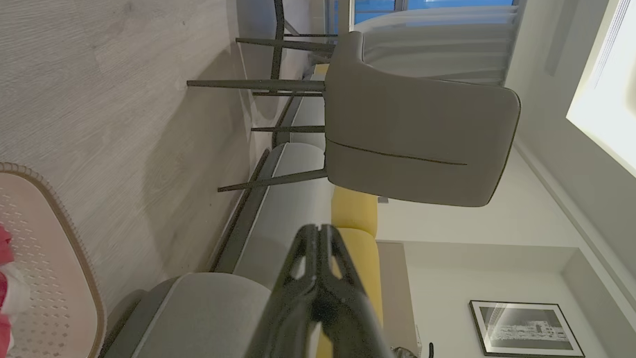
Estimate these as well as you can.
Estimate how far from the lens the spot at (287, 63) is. Roughly 214.1 cm from the viewpoint.
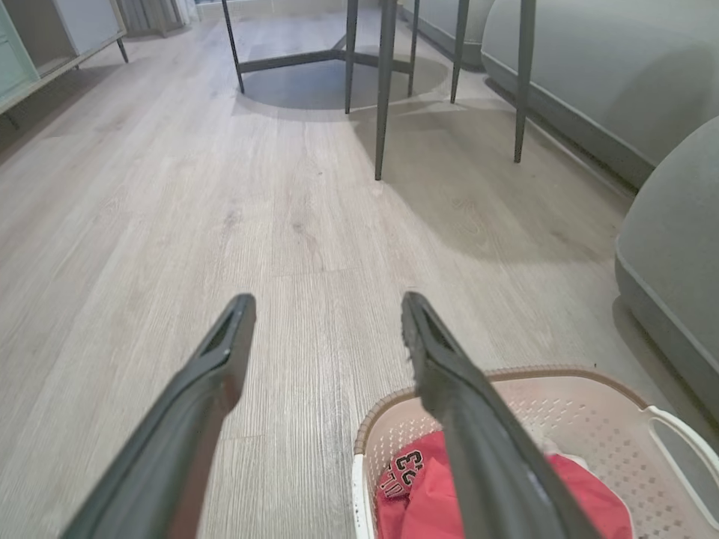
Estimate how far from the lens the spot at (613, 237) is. Roughly 76.6 cm from the viewpoint.
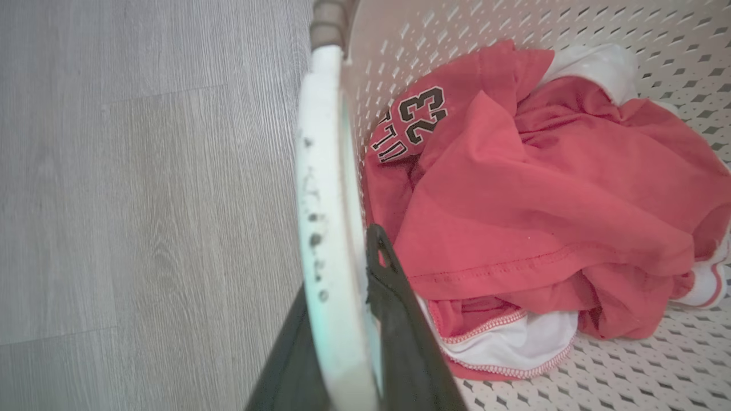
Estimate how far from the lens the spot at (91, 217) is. Roughly 36.9 cm from the viewpoint.
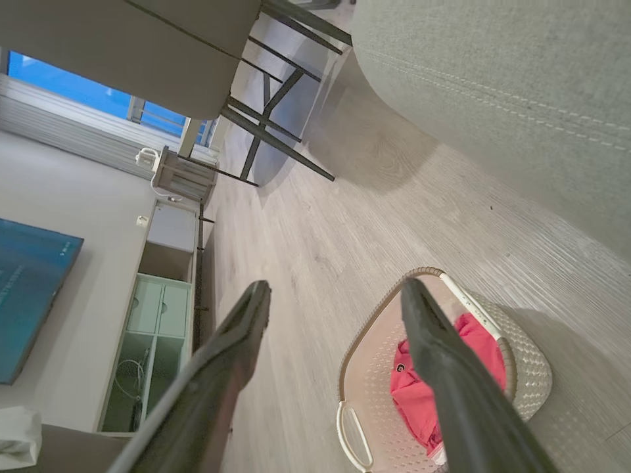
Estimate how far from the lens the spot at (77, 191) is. Roughly 287.7 cm from the viewpoint.
